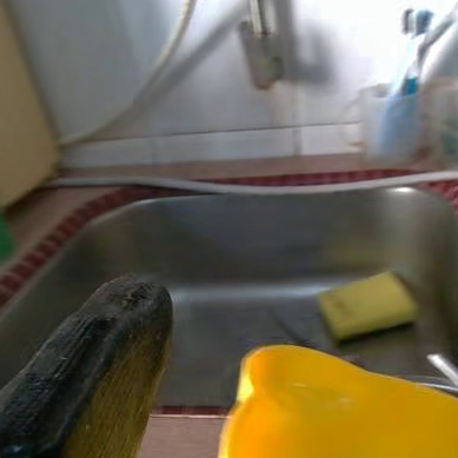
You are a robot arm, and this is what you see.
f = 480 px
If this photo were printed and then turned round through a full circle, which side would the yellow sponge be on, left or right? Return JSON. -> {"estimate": "right"}
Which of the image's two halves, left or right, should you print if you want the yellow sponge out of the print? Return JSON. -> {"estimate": "left"}
